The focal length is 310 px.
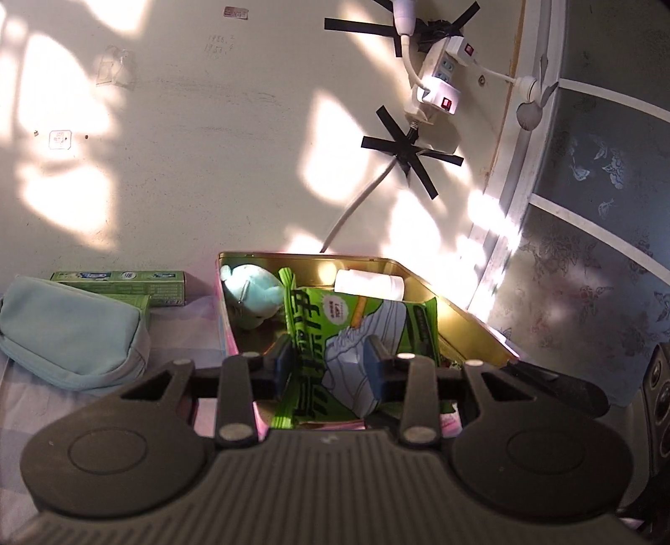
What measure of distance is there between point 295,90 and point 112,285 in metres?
0.35

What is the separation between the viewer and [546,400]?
6.4 cm

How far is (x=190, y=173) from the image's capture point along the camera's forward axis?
0.35 m

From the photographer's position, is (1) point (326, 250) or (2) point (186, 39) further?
(1) point (326, 250)

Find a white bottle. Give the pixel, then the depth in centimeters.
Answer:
[369,285], 48.0 centimeters

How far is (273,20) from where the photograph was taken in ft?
0.96

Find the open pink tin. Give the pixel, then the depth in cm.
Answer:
(461, 319), 40.2 cm

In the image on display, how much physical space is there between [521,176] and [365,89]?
401 millimetres

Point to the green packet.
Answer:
(360, 340)

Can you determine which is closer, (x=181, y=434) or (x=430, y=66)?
(x=181, y=434)

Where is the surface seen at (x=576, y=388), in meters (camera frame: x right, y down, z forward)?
(0.164, 0.078, 0.146)

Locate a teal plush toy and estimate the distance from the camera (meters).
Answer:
[251, 294], 0.330 meters

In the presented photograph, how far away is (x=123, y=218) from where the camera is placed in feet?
1.10

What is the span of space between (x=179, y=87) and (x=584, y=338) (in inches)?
30.42

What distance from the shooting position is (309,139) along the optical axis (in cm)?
39.8

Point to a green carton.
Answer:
(122,281)

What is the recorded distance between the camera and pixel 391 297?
1.576 ft

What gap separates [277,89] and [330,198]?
0.18 metres

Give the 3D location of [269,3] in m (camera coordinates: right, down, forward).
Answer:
(-0.073, -0.331, 0.278)

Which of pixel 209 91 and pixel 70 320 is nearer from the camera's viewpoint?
pixel 70 320

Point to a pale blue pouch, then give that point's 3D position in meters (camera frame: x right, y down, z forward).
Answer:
[71,331], at (-0.255, 0.062, 0.230)

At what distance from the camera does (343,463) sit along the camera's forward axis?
0.05 m

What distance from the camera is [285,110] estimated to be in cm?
36.4
